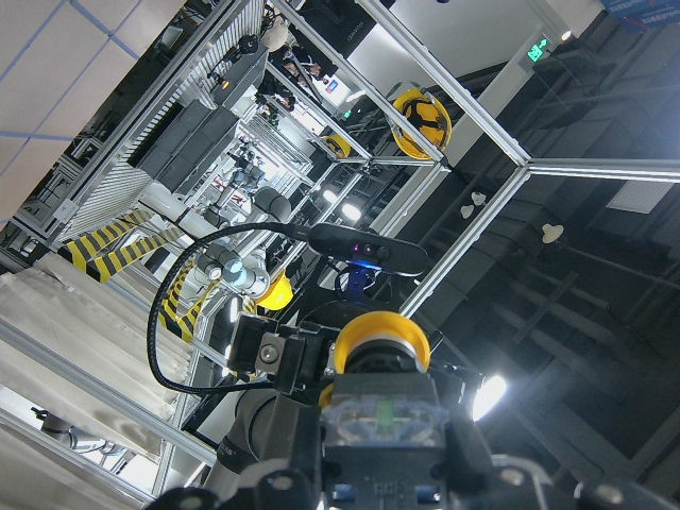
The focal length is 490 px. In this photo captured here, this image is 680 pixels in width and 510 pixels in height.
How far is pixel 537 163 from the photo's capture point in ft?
4.082

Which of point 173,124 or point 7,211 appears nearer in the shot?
point 7,211

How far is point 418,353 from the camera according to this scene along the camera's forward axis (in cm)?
19.0

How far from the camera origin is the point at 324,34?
2.105 m

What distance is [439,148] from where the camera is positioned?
1886mm

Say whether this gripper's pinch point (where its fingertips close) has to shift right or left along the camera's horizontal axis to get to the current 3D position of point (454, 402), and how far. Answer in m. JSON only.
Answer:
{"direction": "right", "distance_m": 0.035}

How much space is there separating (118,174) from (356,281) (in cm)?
181.2

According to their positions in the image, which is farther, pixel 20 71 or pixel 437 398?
pixel 20 71

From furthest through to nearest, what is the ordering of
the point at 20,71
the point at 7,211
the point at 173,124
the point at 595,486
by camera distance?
the point at 173,124 > the point at 7,211 > the point at 20,71 > the point at 595,486

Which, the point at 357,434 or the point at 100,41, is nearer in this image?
the point at 357,434

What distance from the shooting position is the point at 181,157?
6.219 feet

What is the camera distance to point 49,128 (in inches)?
37.96

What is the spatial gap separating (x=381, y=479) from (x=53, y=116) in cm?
103.5

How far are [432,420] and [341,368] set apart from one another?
59mm

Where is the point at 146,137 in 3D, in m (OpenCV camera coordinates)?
(-0.734, -0.446, 1.838)

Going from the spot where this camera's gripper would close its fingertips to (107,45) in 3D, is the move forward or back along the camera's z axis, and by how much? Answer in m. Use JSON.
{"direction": "forward", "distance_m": 0.757}

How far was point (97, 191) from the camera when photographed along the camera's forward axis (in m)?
1.765

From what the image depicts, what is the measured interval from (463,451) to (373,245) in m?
0.229

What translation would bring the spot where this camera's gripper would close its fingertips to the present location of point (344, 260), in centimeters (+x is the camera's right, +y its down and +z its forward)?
(-1.1, -5.5, 18.7)

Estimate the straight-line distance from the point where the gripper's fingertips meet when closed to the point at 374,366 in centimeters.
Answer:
2.2

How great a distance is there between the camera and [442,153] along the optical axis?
73.09 inches

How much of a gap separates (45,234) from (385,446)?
1883 millimetres

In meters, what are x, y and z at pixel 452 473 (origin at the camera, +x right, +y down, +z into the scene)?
(0.029, 0.058, 0.132)

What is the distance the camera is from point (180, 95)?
1.809 metres

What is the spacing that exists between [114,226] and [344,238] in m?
2.348

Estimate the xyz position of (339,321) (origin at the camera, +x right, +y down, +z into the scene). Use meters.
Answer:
(-0.002, 0.039, 0.302)

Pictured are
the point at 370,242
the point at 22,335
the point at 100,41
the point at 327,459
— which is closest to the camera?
the point at 327,459
